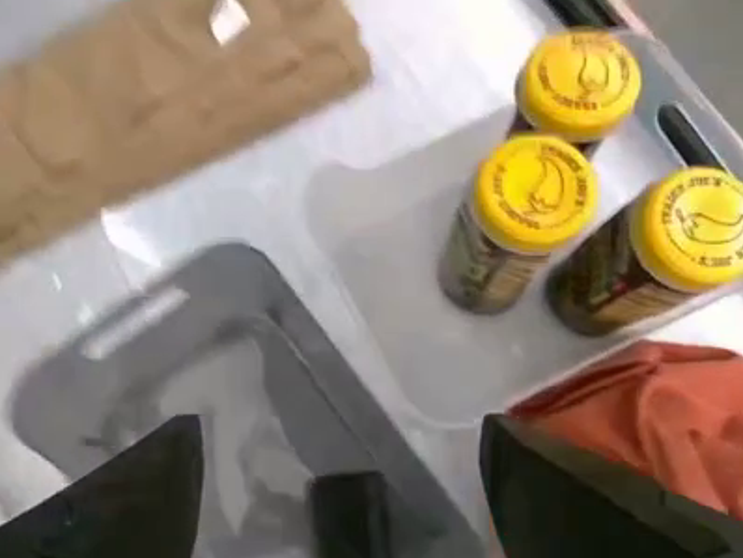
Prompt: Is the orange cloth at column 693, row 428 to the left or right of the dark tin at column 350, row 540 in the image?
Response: right

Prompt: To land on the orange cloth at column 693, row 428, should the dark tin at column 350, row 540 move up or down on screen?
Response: up

